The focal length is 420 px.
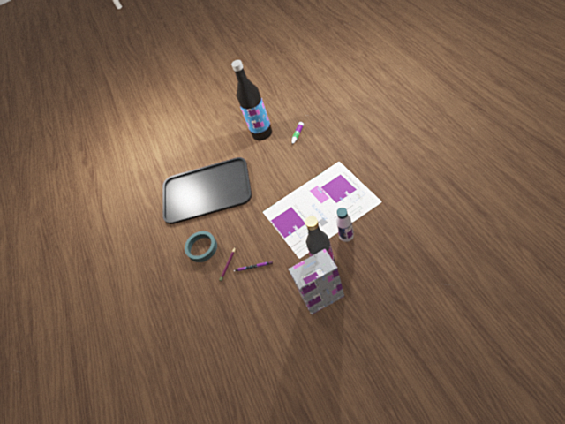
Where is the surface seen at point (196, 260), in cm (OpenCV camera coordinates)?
(-25.7, 14.4, 125.3)

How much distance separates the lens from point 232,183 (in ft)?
4.619

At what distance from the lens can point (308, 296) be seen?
1008 millimetres

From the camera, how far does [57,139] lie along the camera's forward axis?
1770 millimetres

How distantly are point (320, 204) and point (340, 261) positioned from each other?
0.677 ft

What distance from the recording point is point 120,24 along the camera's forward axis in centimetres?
221.0

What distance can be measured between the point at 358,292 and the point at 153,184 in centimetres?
83.0

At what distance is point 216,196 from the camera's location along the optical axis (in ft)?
4.563

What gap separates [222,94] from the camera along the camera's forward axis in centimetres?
168.8

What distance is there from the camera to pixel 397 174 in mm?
1282

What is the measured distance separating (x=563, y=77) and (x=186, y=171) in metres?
1.282

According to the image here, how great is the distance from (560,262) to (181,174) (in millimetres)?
1156

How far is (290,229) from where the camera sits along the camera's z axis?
1.258 m

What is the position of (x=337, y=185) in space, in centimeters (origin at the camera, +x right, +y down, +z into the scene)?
(17.2, -8.1, 130.8)

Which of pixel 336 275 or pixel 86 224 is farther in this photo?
pixel 86 224

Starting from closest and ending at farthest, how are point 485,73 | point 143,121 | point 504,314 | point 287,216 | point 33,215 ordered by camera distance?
point 504,314, point 287,216, point 485,73, point 33,215, point 143,121

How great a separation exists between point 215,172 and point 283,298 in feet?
1.768

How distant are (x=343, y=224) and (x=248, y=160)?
486 millimetres

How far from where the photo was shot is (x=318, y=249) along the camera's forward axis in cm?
103.6

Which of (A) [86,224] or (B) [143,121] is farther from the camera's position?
(B) [143,121]

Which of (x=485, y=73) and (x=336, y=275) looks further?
(x=485, y=73)

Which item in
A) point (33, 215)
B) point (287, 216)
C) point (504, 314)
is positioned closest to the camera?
point (504, 314)

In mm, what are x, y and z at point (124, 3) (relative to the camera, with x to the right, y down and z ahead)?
(-878, -1164, 2336)
